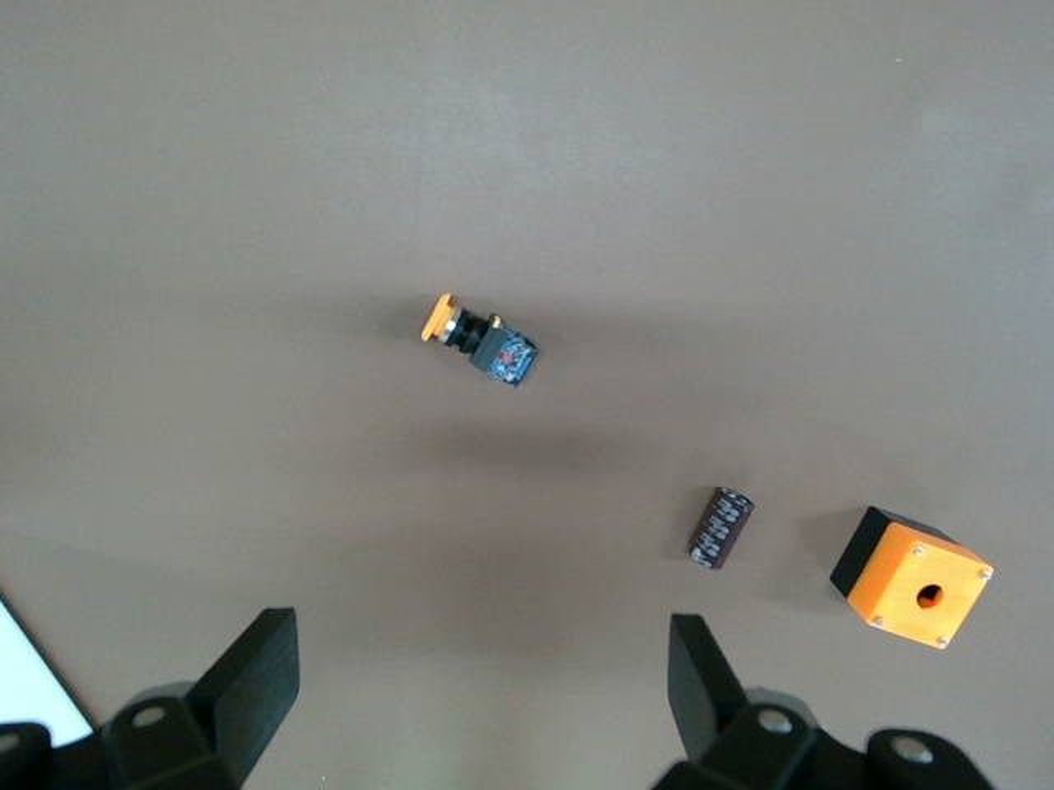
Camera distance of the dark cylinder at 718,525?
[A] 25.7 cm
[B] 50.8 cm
B
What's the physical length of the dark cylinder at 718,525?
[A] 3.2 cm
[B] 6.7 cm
B
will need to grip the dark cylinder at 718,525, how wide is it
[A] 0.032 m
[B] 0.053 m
A
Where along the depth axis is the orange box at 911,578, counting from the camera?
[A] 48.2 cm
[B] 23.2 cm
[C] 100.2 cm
A
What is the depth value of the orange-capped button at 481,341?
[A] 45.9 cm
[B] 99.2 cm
A
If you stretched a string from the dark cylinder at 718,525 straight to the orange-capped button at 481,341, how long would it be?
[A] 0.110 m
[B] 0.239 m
B
